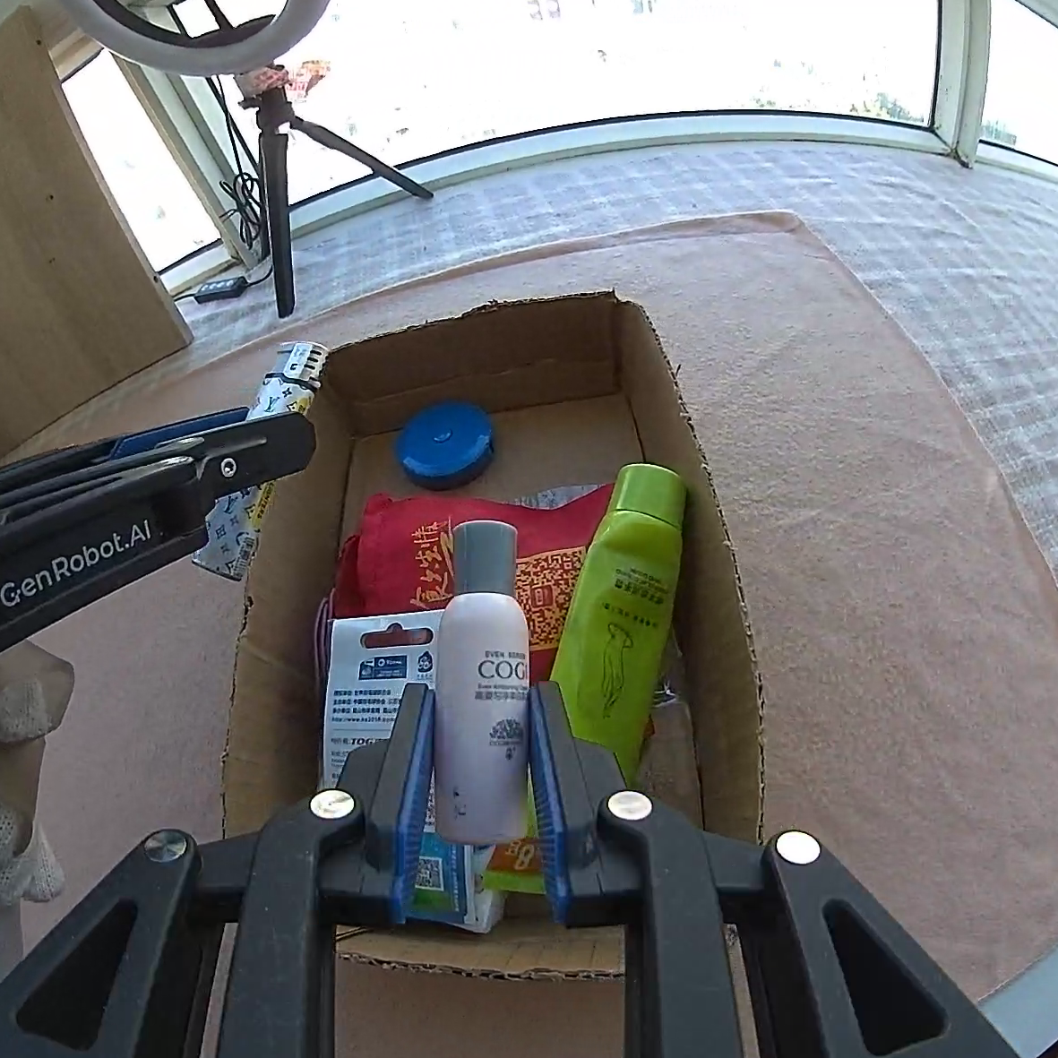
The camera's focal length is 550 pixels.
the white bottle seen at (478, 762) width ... 19 mm
